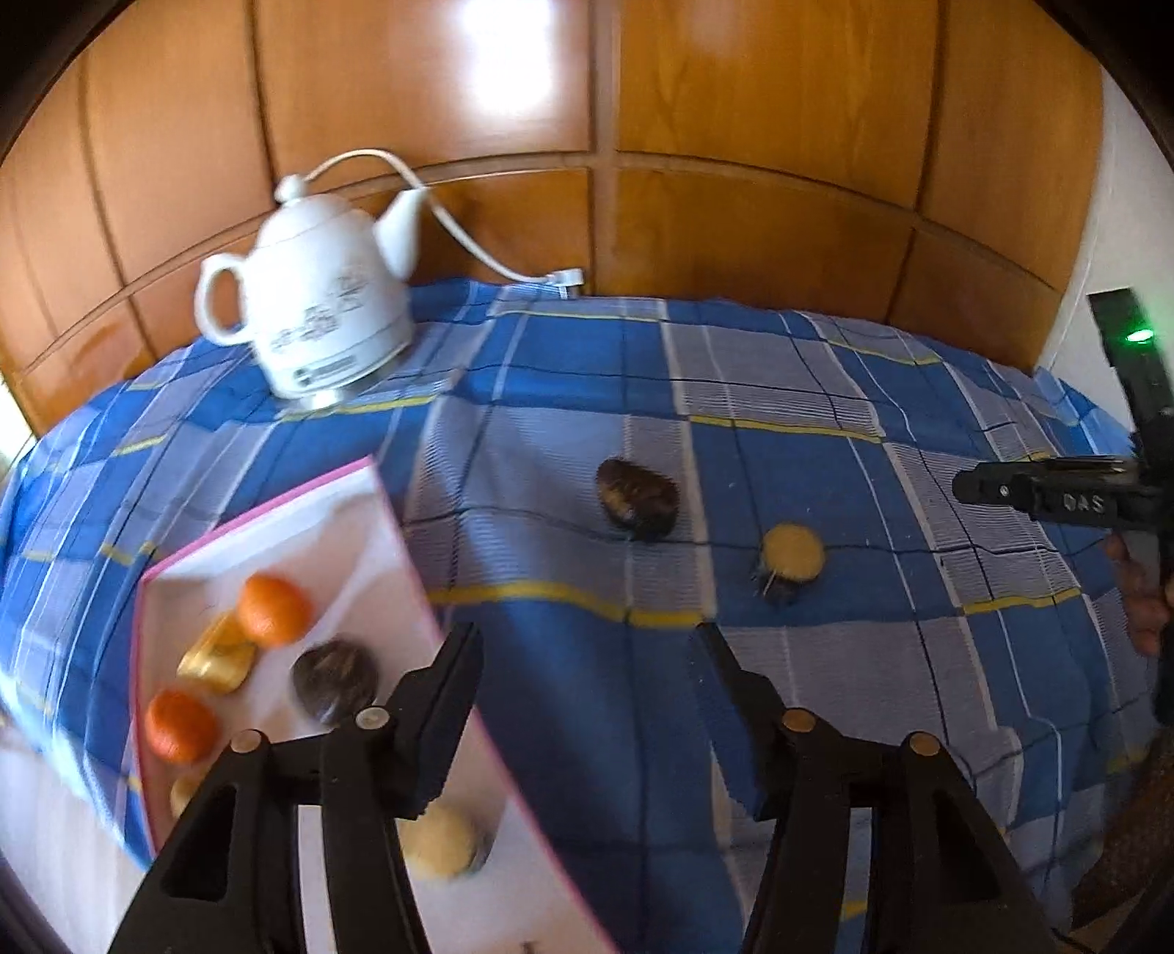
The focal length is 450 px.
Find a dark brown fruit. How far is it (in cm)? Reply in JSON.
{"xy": [642, 501], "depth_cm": 22.2}
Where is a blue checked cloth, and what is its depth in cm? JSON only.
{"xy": [625, 813], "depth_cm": 14.1}
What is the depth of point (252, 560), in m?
0.23
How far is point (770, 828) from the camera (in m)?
0.14
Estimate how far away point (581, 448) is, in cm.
28.5
